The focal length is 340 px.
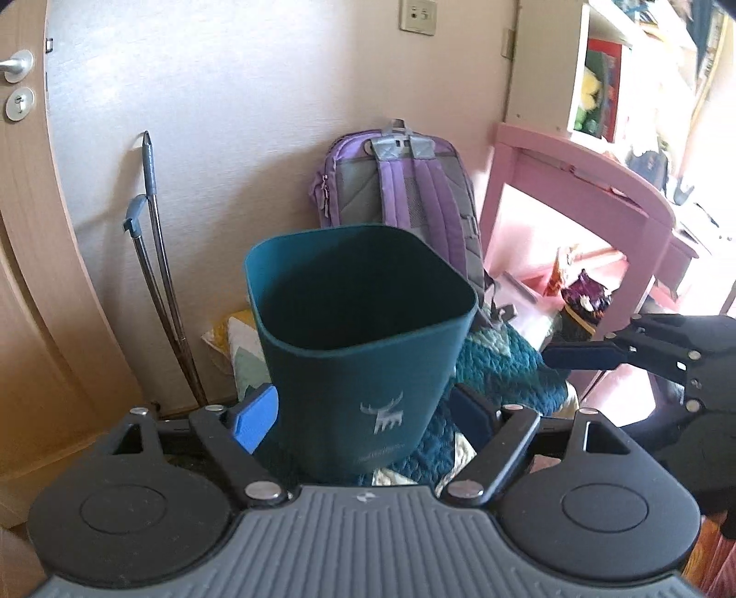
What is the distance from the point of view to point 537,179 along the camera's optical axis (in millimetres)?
692

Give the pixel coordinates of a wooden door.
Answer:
[32, 230]

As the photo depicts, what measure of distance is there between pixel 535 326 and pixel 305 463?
769 millimetres

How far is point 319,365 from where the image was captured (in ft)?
0.88

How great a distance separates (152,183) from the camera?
489 mm

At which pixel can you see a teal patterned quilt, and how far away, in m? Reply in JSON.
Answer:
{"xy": [502, 368], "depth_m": 0.642}

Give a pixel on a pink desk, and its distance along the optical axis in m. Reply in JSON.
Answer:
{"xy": [598, 184], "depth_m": 0.548}

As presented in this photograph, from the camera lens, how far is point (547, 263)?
3.868 ft

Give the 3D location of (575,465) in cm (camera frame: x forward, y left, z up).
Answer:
(6.1, -4.8, -3.6)

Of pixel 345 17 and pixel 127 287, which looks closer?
pixel 345 17

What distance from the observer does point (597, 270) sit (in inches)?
50.54

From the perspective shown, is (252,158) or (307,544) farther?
(252,158)

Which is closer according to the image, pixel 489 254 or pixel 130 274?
pixel 130 274

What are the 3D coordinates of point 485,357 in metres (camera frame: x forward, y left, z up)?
(0.665, -0.246, -0.107)

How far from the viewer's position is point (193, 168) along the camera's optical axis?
53.1 cm

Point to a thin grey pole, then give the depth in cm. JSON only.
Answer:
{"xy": [154, 230], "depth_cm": 52.2}

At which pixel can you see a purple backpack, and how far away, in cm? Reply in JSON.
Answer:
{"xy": [400, 184], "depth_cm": 60.3}

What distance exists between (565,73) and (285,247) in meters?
0.70

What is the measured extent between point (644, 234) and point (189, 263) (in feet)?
2.89

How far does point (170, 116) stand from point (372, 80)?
38.6cm

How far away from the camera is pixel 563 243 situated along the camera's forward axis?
0.98m

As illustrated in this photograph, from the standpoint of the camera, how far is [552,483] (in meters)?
0.06
